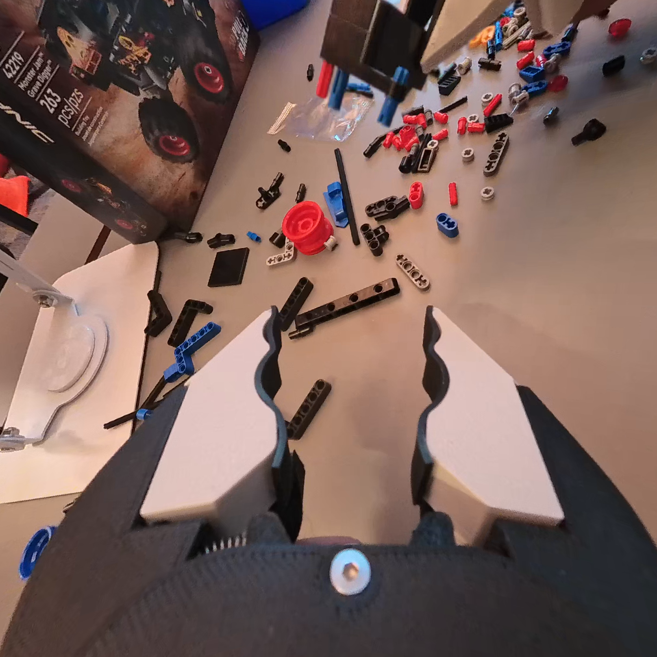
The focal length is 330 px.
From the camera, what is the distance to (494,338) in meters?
0.16

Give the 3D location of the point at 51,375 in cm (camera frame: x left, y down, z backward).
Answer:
(24.1, 4.2, -30.6)

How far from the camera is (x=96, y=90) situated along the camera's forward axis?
0.24m

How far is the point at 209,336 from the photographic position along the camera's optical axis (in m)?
0.25

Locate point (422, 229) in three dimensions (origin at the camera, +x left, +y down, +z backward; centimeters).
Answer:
(-6.1, -6.3, -20.8)

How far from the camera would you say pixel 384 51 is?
0.11 meters

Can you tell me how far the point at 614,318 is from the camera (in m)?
0.14

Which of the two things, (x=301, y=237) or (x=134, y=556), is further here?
(x=301, y=237)

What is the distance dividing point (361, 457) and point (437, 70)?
279 millimetres

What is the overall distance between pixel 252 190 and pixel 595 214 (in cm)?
25.3

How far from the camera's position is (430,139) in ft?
0.75

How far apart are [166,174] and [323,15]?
0.796ft

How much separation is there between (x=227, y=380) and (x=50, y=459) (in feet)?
0.92

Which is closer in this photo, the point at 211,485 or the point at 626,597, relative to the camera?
the point at 626,597

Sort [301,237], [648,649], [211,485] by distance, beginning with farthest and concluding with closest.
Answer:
[301,237], [211,485], [648,649]

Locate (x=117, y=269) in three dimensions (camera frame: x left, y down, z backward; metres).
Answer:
(0.203, -0.056, -0.341)

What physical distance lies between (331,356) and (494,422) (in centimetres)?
13.3

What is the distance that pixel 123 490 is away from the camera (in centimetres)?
6.6

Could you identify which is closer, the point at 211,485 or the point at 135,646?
the point at 135,646

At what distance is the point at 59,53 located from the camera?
226mm

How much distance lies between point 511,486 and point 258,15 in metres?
0.52

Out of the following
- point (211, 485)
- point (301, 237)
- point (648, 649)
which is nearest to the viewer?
point (648, 649)

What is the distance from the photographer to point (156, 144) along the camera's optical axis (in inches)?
11.23
